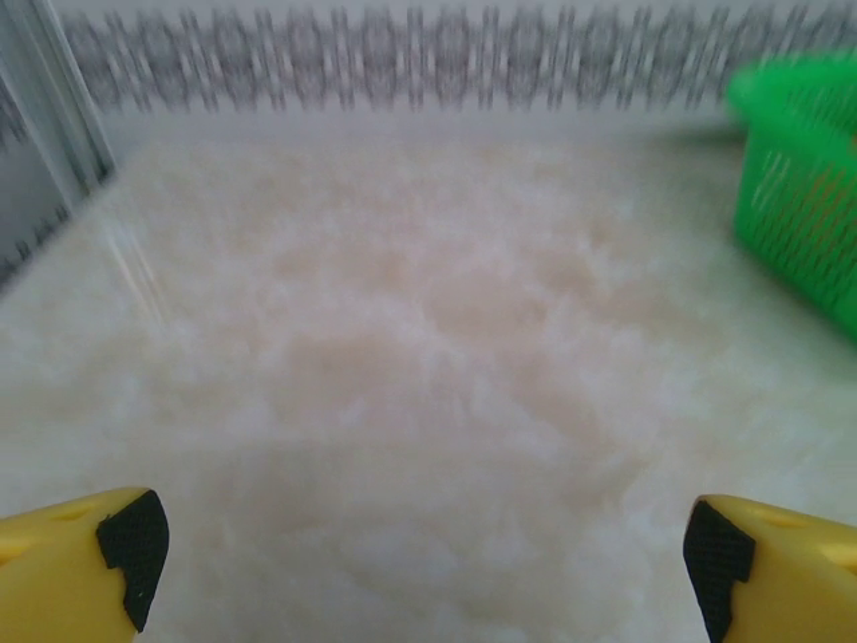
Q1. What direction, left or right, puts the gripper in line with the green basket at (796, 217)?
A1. Right!

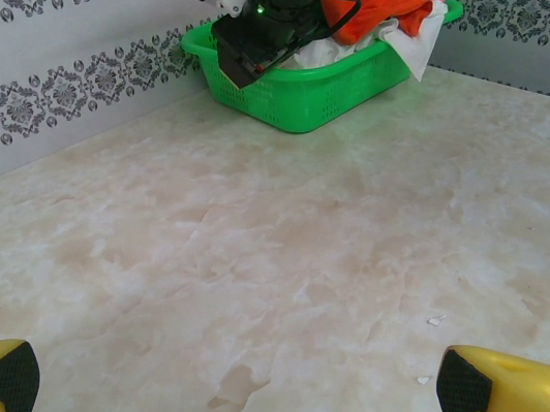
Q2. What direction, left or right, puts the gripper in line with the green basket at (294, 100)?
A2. Right!

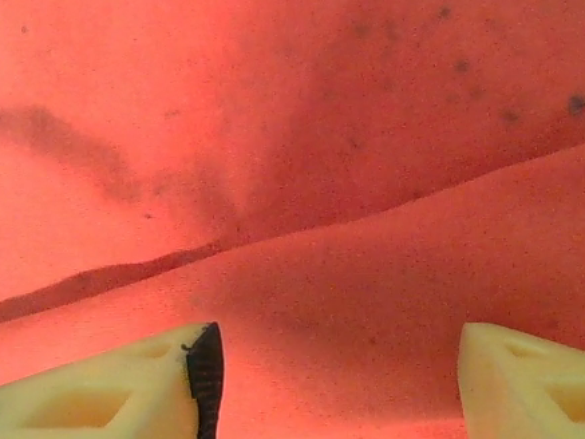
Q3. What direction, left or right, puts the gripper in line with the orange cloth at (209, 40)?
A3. Left!

